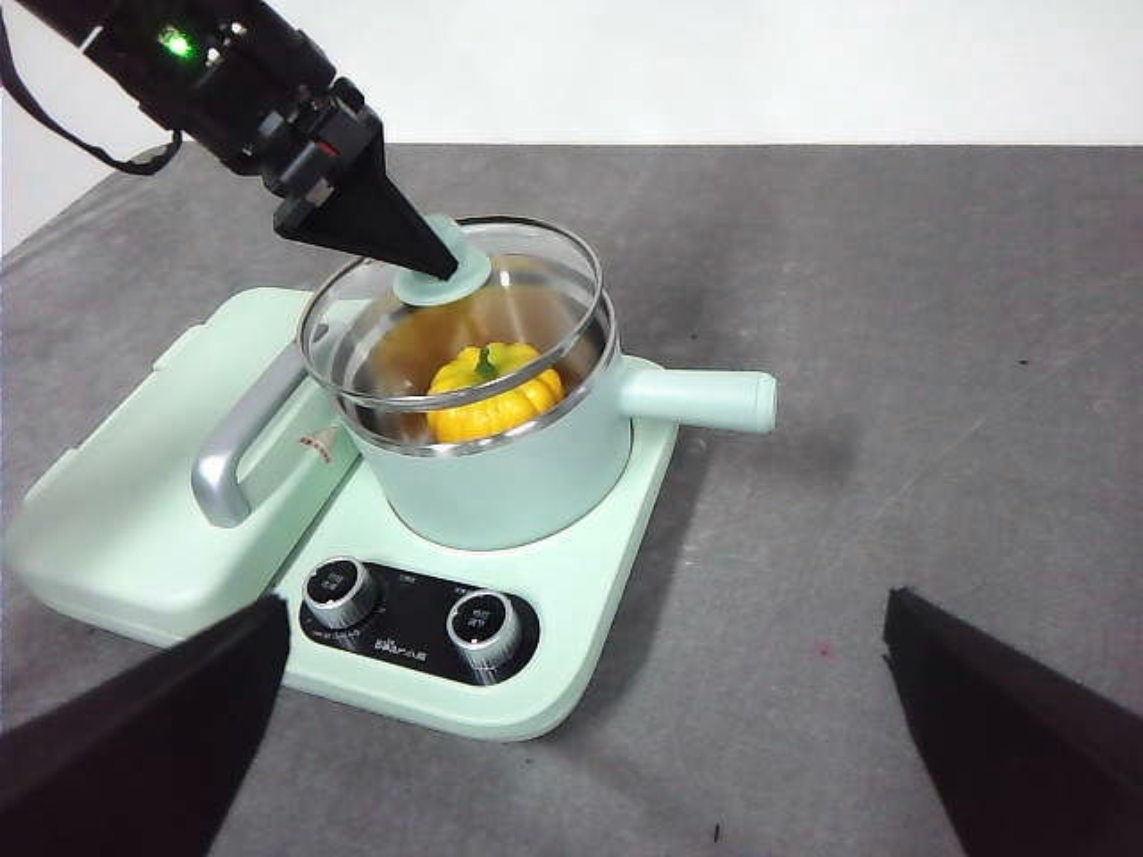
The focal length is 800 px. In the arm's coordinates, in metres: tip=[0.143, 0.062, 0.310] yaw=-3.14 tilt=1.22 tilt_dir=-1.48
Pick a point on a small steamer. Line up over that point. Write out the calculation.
Small steamer: pixel (500, 474)
Going straight down, the gripper lands: below the picture
Error right in the picture ≈ -0.084 m
Error up in the picture ≈ 0.208 m
Picture right, in the arm's axes = (cos(yaw), sin(yaw)) = (cos(-3.14), sin(-3.14)) = (-1.000, -0.002)
Picture up, in the arm's axes = (-sin(yaw), cos(yaw)) = (0.002, -1.000)
Move = error right × picture right + error up × picture up = -0.084 × (-1.000, -0.002) + 0.208 × (0.002, -1.000) = (0.084, -0.208) m
Goal = tip + move = (0.143, 0.062) + (0.084, -0.208) = (0.227, -0.146) m
Distance to move = √(0.084² + (-0.208)²) = 0.224 m
Lined up before the move (within 0.02 m)? 0.224 ≥ 0.02, so no
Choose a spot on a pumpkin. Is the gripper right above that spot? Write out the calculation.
Pumpkin: pixel (495, 404)
Going straight down, the gripper lands: below the picture
Error right in the picture ≈ -0.079 m
Error up in the picture ≈ 0.226 m
Picture right, in the arm's axes = (cos(yaw), sin(yaw)) = (cos(-3.14), sin(-3.14)) = (-1.000, -0.002)
Picture up, in the arm's axes = (-sin(yaw), cos(yaw)) = (0.002, -1.000)
Move = error right × picture right + error up × picture up = -0.079 × (-1.000, -0.002) + 0.226 × (0.002, -1.000) = (0.079, -0.226) m
Goal = tip + move = (0.143, 0.062) + (0.079, -0.226) = (0.222, -0.164) m
Distance to move = √(0.079² + (-0.226)²) = 0.239 m
Lined up (within 0.02 m)? 0.239 ≥ 0.02, so no
